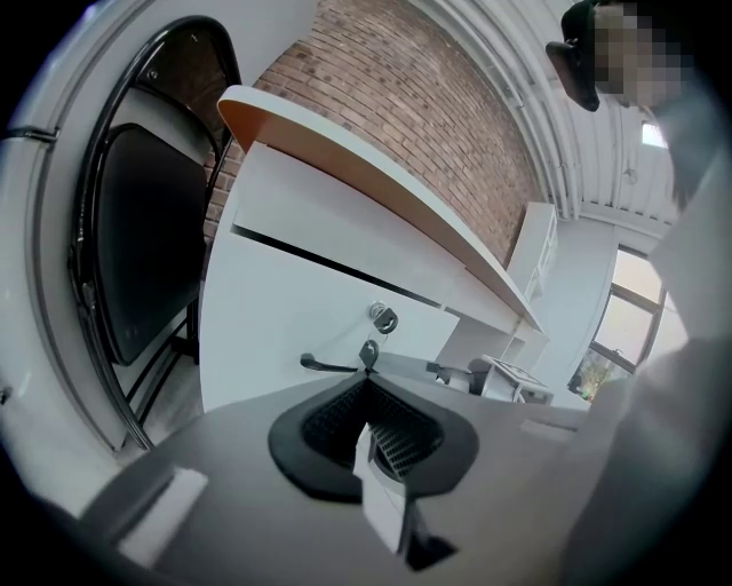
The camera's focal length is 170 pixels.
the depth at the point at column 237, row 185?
4.6 in
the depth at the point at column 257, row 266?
5.9 in
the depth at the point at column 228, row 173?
17.5 in
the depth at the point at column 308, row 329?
7.5 in
